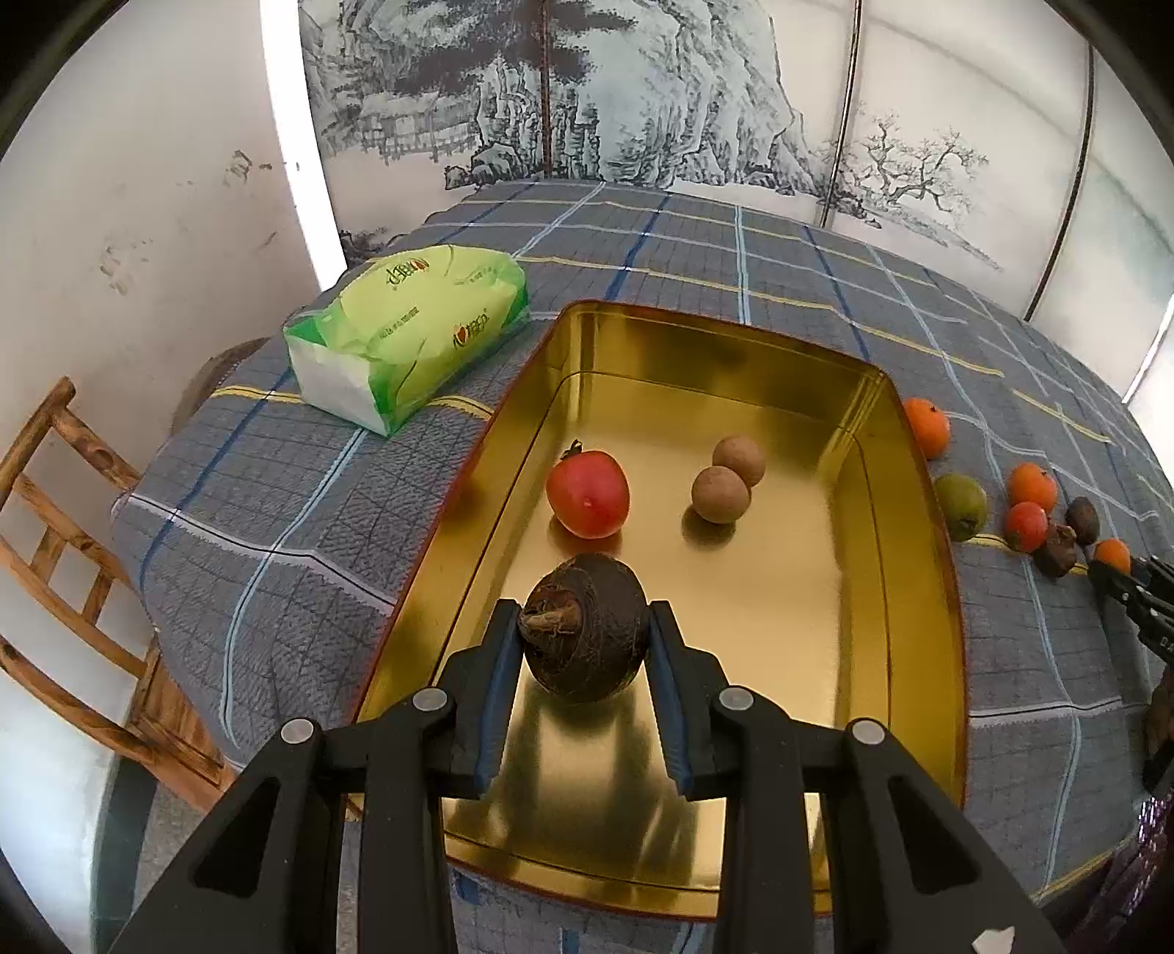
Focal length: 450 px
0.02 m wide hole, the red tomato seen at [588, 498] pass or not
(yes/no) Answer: No
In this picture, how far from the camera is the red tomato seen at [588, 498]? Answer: 16.8 cm
